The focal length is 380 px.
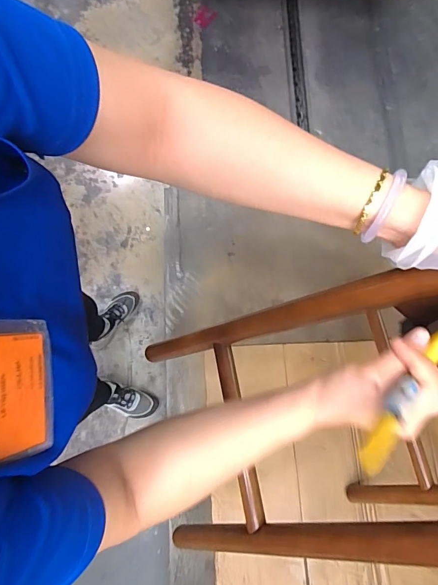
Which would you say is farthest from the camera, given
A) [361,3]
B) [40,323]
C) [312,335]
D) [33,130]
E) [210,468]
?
[361,3]

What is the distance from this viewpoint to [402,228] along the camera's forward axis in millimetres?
333

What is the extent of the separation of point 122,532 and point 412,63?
2.436 meters

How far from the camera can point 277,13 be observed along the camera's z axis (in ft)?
6.427

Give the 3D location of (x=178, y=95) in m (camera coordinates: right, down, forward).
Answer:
(-0.033, -0.159, 0.314)

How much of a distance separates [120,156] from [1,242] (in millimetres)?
121

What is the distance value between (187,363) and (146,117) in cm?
78.8

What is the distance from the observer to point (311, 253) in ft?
3.687

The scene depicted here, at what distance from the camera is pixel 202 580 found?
0.876 meters

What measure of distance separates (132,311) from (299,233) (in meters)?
0.693

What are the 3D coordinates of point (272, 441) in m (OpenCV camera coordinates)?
(0.053, 0.148, 0.366)

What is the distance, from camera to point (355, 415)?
0.328 m

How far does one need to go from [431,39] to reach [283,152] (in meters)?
2.310

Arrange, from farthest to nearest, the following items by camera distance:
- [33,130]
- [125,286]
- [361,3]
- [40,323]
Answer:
[361,3] > [125,286] > [40,323] > [33,130]

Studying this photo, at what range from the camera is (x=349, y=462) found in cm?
96.0

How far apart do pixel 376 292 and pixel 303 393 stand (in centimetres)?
14.5

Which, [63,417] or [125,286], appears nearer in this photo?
[63,417]

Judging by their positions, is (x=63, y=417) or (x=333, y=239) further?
(x=333, y=239)

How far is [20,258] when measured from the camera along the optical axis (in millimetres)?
292

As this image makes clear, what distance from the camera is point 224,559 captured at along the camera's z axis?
89.9 centimetres

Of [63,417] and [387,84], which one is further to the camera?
[387,84]

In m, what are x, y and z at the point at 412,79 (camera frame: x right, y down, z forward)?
(1.013, -1.102, 2.007)

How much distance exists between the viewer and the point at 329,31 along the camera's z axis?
194.8cm
